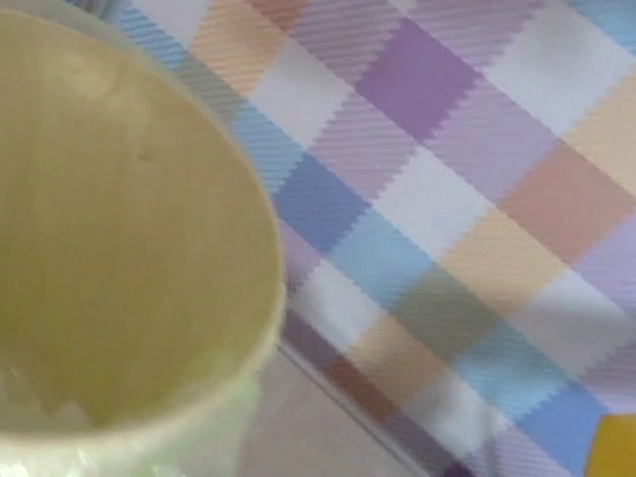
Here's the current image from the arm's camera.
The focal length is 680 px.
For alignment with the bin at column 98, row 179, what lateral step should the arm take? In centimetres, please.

left: 9.5

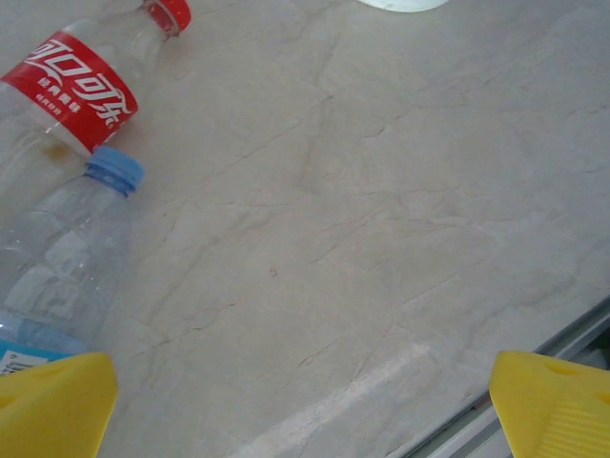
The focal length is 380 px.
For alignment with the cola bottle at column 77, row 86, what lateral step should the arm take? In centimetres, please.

left: 12.8

